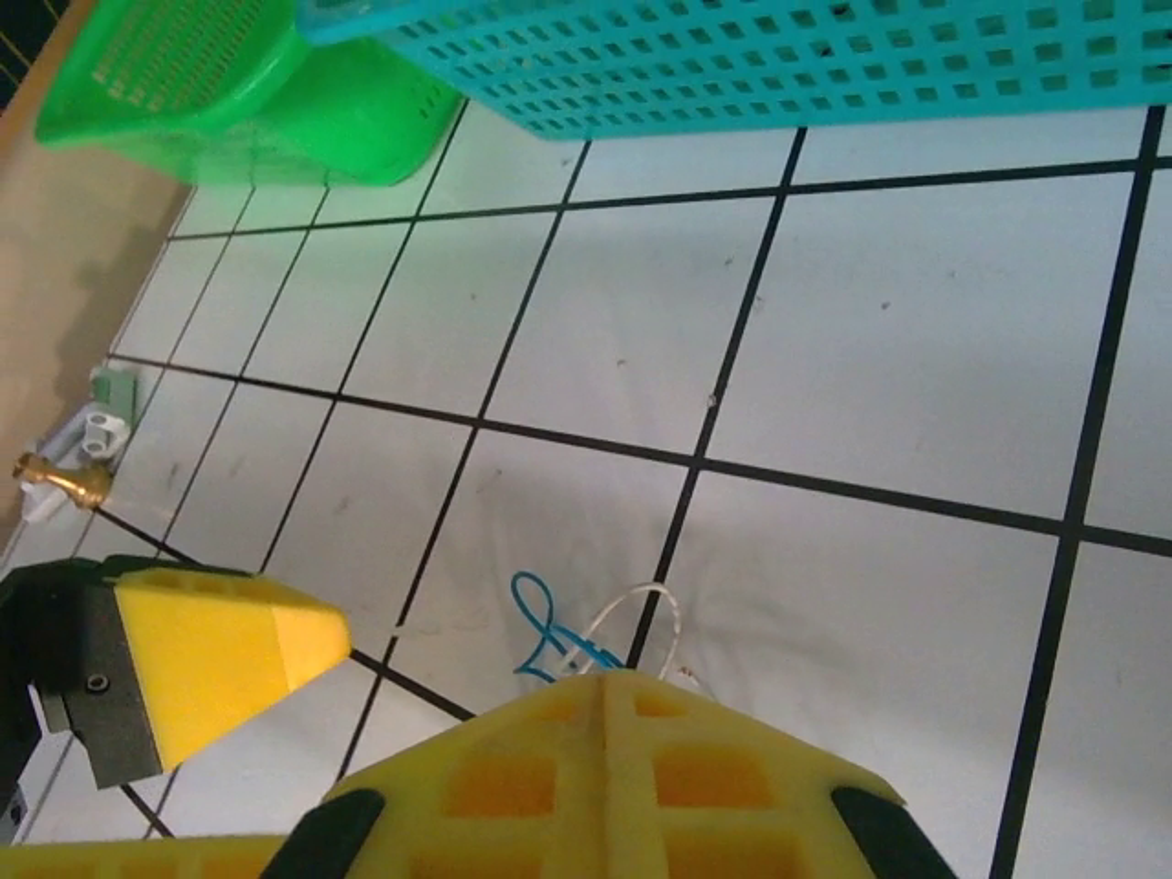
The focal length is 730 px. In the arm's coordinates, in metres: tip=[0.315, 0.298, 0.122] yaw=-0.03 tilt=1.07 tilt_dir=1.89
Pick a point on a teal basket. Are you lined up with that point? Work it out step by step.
Teal basket: pixel (605, 68)
Going straight down, the gripper lands at: (842, 769)
Error right in the picture ~ -0.022 m
Error up in the picture ~ 0.210 m
Picture right, in the arm's axes = (cos(yaw), sin(yaw)) = (cos(-0.03), sin(-0.03)) = (1.000, -0.030)
Picture up, in the arm's axes = (-sin(yaw), cos(yaw)) = (0.030, 1.000)
Move = error right * picture right + error up * picture up = -0.022 * (1.000, -0.030) + 0.210 * (0.030, 1.000) = (-0.016, 0.211) m
Goal = tip + move = (0.315, 0.298) + (-0.016, 0.211) = (0.299, 0.509) m
Distance to move = sqrt((-0.016)**2 + 0.211**2) = 0.212 m
Lined up (within 0.02 m)? 0.212 >= 0.02, so no
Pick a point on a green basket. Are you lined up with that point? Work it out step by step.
Green basket: pixel (332, 101)
Going straight down, the gripper lands at: (842, 769)
Error right in the picture ~ -0.156 m
Error up in the picture ~ 0.279 m
Picture right, in the arm's axes = (cos(yaw), sin(yaw)) = (cos(-0.03), sin(-0.03)) = (1.000, -0.030)
Picture up, in the arm's axes = (-sin(yaw), cos(yaw)) = (0.030, 1.000)
Move = error right * picture right + error up * picture up = -0.156 * (1.000, -0.030) + 0.279 * (0.030, 1.000) = (-0.148, 0.284) m
Goal = tip + move = (0.315, 0.298) + (-0.148, 0.284) = (0.167, 0.582) m
Distance to move = sqrt((-0.148)**2 + 0.284**2) = 0.320 m
Lined up (within 0.02 m)? 0.320 >= 0.02, so no
